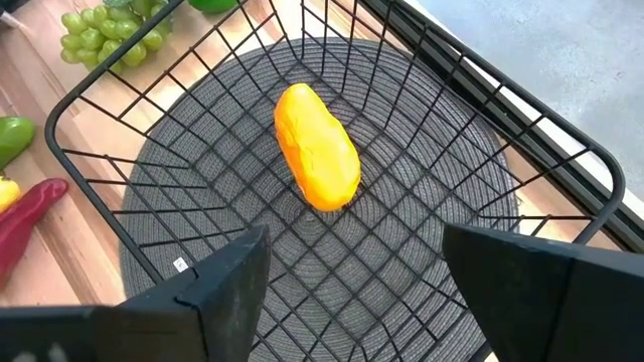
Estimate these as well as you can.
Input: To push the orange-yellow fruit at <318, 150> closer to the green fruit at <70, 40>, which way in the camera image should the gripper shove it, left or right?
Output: left
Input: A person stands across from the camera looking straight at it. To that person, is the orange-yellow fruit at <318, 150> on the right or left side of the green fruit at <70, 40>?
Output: left
